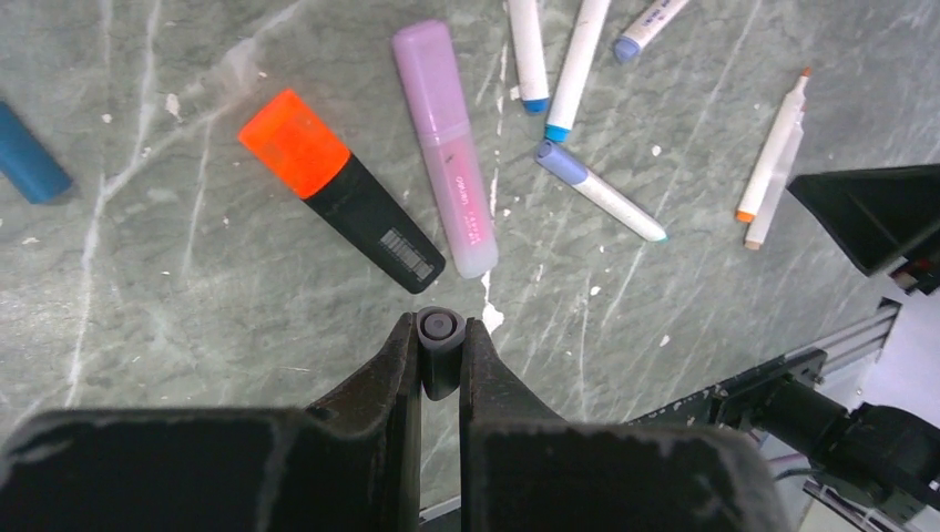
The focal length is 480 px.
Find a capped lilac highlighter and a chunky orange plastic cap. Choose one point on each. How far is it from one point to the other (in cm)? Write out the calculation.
Capped lilac highlighter: at (449, 155), depth: about 20.6 cm
Chunky orange plastic cap: at (294, 142), depth: about 17.4 cm
Offset in the image plane: about 5.5 cm
Depth offset = 20.6 - 17.4 = 3.2 cm
Total distance = sqrt(offset in the image plane^2 + depth offset^2) = sqrt(5.5^2 + 3.2^2) = 6.4 cm
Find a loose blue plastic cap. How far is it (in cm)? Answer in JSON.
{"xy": [28, 169], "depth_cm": 14.5}
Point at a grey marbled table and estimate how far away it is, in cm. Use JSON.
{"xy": [166, 299], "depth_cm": 18.7}
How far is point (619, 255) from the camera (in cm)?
31.2
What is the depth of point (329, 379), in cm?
23.8
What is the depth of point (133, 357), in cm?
18.8
